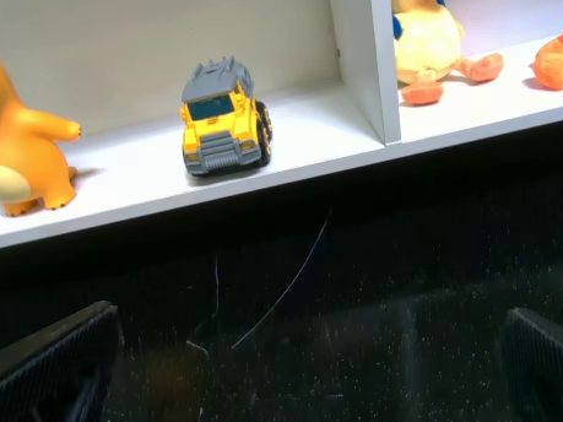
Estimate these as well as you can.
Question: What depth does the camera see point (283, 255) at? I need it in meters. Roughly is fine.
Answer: ~0.36 meters

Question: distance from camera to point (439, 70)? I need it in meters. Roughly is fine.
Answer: ~0.34 meters

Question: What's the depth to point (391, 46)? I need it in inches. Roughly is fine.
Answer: ~10 inches

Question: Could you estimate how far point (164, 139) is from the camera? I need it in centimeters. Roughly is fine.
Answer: ~41 centimeters

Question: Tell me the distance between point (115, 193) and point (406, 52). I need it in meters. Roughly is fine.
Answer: ~0.27 meters

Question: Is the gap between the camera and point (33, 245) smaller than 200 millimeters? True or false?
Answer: False

